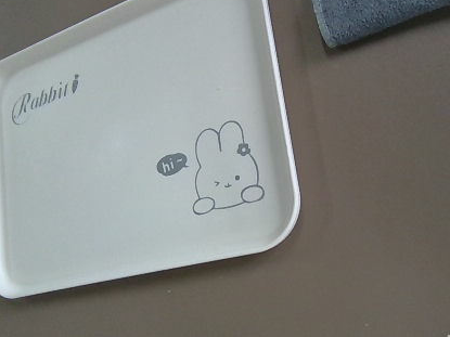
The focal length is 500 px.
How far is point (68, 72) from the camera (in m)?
0.45
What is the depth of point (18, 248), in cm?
45.1
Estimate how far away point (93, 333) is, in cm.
40.5
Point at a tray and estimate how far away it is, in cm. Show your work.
Location: (136, 140)
Edges: (104, 12), (152, 270)
Size in the image = sqrt((152 - 104)^2 + (270 - 12)^2) = 262 px
Physical size: about 22.4 cm
Distance = focal length * physical size / size in the image = 500 * 22.4 / 262 = 42.7 cm
